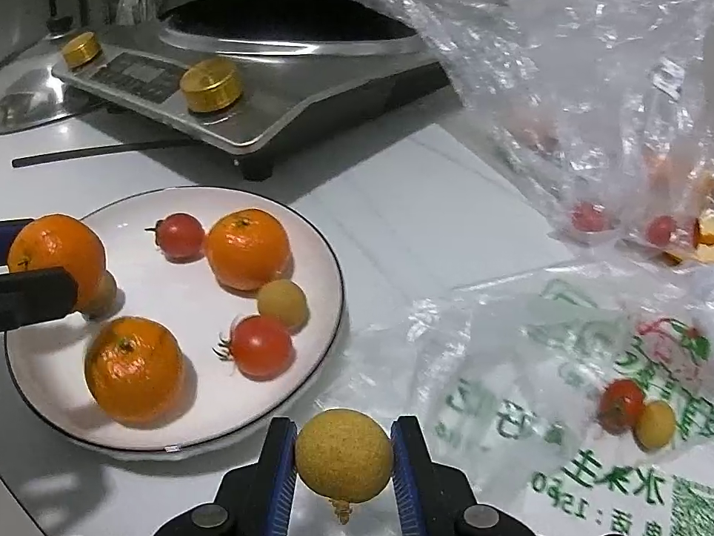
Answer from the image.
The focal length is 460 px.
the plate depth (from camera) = 25.1 cm
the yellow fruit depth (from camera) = 10.9 cm
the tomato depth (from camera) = 20.3 cm
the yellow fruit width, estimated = 2.5 cm
